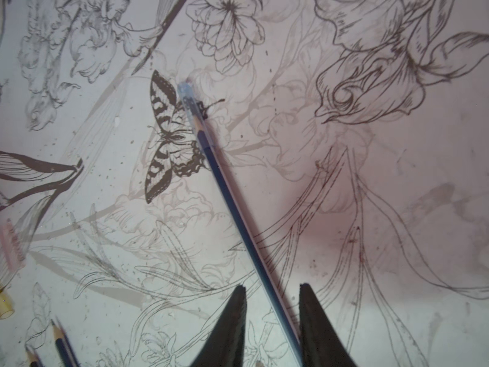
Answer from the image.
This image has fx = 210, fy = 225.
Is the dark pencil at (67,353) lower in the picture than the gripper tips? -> yes
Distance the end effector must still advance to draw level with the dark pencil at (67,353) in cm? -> 3.8
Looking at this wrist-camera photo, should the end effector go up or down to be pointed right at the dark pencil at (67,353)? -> down
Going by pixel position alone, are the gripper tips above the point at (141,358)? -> yes
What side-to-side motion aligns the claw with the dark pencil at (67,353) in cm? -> left: 18.6
